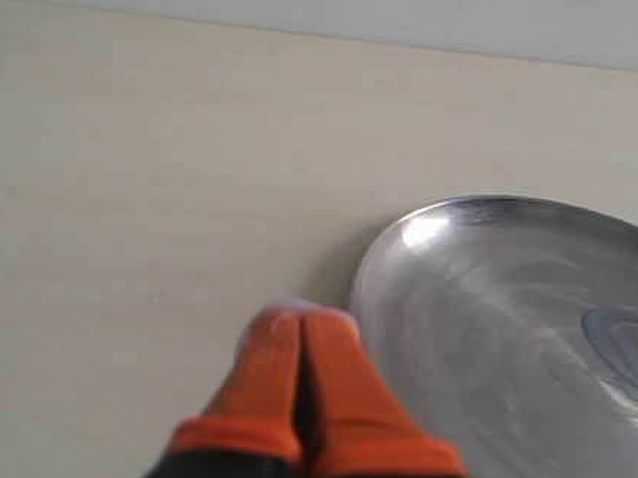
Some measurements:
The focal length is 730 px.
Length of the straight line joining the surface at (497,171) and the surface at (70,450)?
34 cm
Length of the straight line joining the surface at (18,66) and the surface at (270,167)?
21 cm
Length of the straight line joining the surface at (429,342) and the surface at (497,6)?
40 cm
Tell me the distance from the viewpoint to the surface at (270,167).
48 cm
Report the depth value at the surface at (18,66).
53 cm
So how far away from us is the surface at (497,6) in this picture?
66 cm
